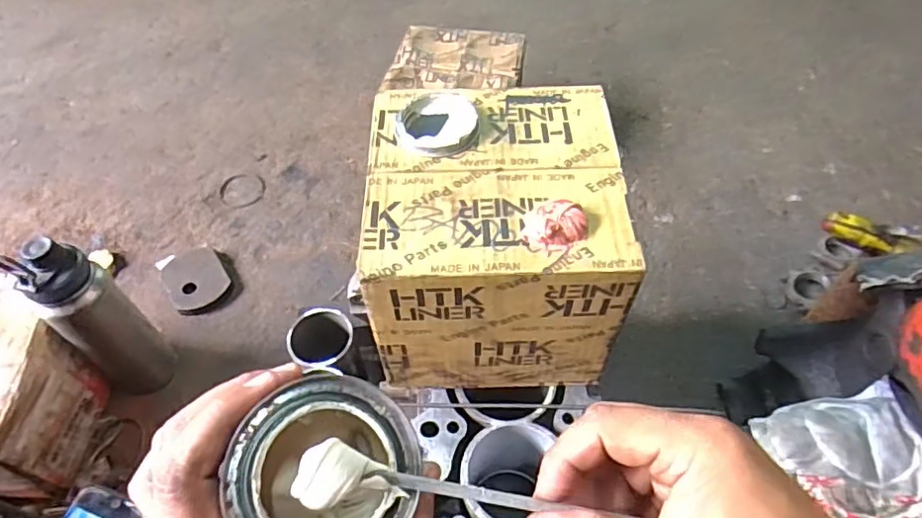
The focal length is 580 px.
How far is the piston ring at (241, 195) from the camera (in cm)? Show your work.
Edge pixels: (217, 191), (265, 191)
Physical span ~ 8.3 cm
Apparent span = 265 - 217 = 48 px
Depth = focal length * physical span / apparent span = 580 * 8.3 / 48 = 100.3 cm
